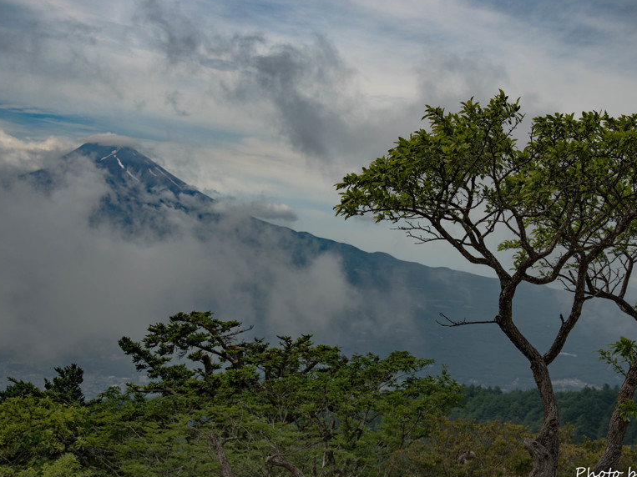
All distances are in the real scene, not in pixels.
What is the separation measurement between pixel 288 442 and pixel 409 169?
28.9 feet

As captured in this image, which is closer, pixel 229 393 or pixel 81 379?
pixel 229 393

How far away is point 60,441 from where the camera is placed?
15.5 m

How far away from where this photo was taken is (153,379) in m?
23.9

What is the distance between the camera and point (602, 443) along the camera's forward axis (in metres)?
14.3

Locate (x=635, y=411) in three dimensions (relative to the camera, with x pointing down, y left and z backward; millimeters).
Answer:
(3453, -6330, -9574)

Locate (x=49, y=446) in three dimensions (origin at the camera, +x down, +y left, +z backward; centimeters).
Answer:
(612, 788, -1479)

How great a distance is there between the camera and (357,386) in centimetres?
1797

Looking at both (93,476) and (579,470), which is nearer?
(579,470)

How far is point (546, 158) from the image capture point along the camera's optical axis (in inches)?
356

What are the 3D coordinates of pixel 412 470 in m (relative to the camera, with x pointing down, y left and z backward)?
(6.56, -2.67, -13.81)

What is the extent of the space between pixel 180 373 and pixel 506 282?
16.5m

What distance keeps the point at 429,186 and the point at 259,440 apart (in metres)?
8.53

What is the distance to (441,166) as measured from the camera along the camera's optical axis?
9213 mm

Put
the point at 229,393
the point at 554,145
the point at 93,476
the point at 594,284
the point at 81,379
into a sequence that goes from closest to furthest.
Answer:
the point at 554,145, the point at 594,284, the point at 93,476, the point at 229,393, the point at 81,379

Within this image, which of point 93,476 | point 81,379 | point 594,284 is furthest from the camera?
point 81,379

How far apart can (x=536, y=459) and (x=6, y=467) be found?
40.8ft

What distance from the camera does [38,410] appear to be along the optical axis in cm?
1535

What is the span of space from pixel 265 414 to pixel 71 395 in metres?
11.1

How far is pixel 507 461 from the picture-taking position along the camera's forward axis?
42.2 ft

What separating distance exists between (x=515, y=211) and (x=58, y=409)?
15487 millimetres

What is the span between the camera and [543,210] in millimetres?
10271

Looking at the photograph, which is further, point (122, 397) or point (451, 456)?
point (122, 397)
